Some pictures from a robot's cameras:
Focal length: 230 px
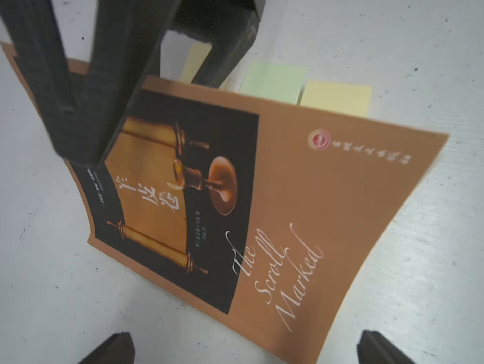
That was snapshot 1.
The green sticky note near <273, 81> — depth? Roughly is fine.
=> About 9 inches.
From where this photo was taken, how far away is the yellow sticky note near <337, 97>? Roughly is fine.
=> About 8 inches.
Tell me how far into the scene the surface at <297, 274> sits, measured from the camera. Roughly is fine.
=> About 5 inches.
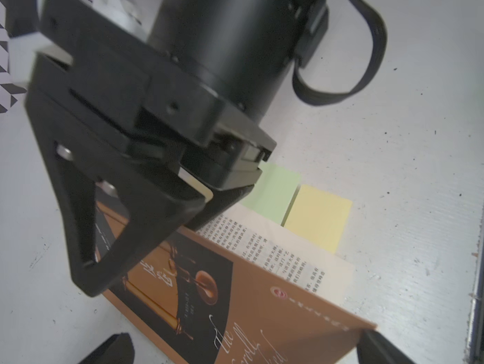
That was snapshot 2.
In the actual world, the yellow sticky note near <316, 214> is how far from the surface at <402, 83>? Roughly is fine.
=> About 8 inches.
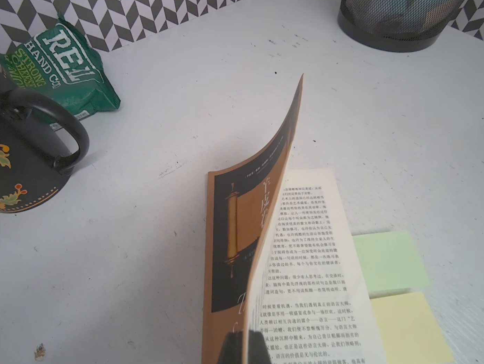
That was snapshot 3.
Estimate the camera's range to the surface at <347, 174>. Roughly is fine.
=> About 12 inches.
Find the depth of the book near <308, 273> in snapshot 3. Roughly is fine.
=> About 9 inches.
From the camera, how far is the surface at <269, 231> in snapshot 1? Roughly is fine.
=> About 5 inches.
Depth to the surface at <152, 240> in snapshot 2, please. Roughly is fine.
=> About 3 inches.
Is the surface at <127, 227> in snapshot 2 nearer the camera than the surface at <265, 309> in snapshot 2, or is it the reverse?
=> The surface at <127, 227> in snapshot 2.
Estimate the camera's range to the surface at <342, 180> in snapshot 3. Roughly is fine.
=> About 11 inches.
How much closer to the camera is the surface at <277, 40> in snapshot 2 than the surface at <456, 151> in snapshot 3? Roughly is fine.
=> 9 inches.
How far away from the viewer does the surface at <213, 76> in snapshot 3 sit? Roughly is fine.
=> About 16 inches.
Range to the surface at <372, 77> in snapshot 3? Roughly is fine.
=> About 16 inches.
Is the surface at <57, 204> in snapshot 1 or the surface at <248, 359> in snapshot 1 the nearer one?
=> The surface at <248, 359> in snapshot 1.
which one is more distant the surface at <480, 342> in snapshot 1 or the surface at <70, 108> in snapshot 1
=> The surface at <480, 342> in snapshot 1.
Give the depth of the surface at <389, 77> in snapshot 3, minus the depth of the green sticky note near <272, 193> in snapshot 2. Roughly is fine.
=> 6 inches.
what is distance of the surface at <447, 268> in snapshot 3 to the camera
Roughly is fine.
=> About 9 inches.
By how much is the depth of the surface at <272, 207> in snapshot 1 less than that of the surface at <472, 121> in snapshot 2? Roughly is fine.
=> 6 inches.
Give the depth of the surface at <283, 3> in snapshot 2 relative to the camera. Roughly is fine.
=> About 3 inches.
